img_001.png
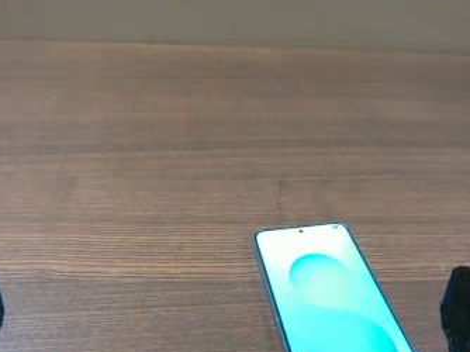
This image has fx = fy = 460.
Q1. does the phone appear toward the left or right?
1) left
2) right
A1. 2) right

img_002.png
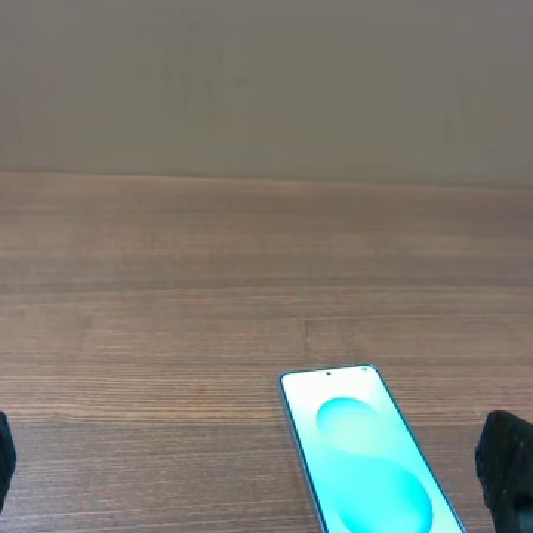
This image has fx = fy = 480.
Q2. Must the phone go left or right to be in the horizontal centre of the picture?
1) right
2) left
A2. 2) left

